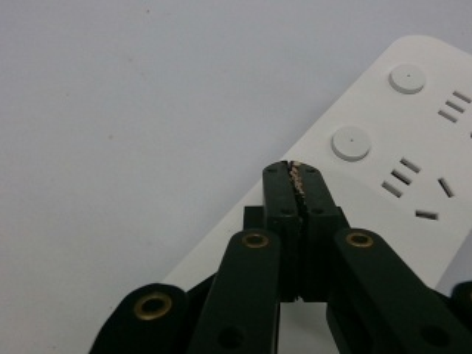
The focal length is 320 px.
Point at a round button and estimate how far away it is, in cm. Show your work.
Position in the image: (407, 78)
Endpoints: (390, 79), (424, 79)
Apparent span = 424 - 390 = 34 px
True span ~ 1.5 cm
Depth = focal length * true span / apparent span = 320 * 1.5 / 34 = 14.1 cm
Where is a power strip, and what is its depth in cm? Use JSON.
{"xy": [413, 143], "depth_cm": 12.5}
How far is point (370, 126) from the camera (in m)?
0.130
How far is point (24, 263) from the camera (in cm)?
13.8
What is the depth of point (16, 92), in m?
0.184
